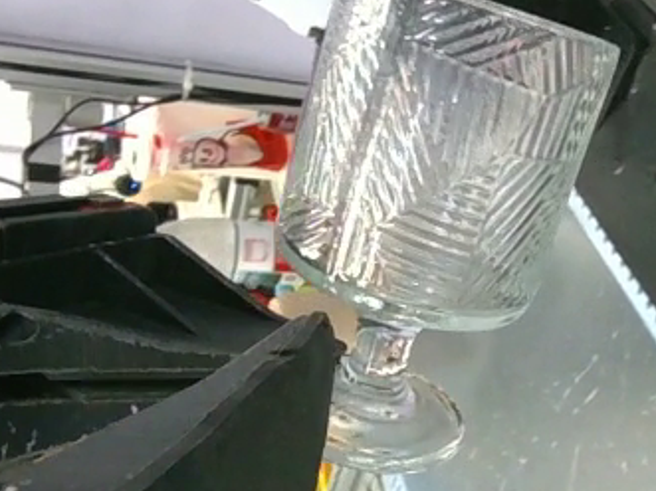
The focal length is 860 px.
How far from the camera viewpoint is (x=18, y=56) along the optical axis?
819mm

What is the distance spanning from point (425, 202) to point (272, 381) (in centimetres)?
7.8

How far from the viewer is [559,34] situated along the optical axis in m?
0.170

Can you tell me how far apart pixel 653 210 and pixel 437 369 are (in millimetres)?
300

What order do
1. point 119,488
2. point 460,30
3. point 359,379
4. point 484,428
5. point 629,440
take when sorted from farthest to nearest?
point 484,428 > point 629,440 > point 359,379 > point 460,30 > point 119,488

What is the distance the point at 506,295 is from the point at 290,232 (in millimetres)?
53

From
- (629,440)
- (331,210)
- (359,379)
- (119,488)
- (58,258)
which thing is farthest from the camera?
(629,440)

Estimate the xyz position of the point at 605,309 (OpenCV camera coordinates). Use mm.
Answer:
(160, 37, 474)

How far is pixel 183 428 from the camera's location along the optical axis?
0.097 meters

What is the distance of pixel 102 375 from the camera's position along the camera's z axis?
0.237 metres

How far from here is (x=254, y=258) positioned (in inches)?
33.65

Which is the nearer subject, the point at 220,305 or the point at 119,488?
the point at 119,488

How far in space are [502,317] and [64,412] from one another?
11.6cm

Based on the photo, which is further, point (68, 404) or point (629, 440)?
point (629, 440)

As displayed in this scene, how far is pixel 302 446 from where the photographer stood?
13.0 cm

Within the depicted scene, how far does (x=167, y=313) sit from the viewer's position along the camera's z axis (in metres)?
0.255

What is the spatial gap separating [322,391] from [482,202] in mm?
61

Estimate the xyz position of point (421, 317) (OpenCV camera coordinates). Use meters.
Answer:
(0.021, 0.016, 0.192)

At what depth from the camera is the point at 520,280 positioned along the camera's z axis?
0.193 metres

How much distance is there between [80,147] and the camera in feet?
2.856

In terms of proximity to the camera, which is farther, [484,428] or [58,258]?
[484,428]

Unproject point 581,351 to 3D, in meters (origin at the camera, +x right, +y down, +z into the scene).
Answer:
(0.152, 0.064, 0.497)
